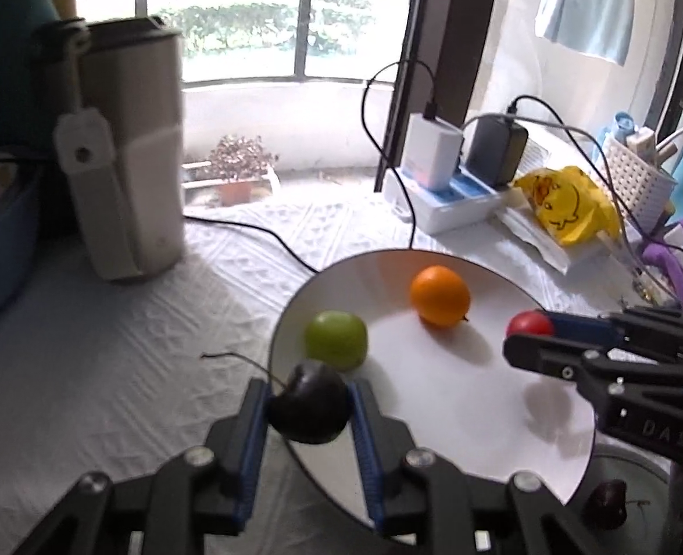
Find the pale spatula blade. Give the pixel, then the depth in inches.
pale spatula blade not found

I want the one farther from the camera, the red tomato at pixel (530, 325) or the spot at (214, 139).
spot at (214, 139)

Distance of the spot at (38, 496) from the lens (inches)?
4

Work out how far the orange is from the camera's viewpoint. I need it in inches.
8

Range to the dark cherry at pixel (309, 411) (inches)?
4

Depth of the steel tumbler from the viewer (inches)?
6

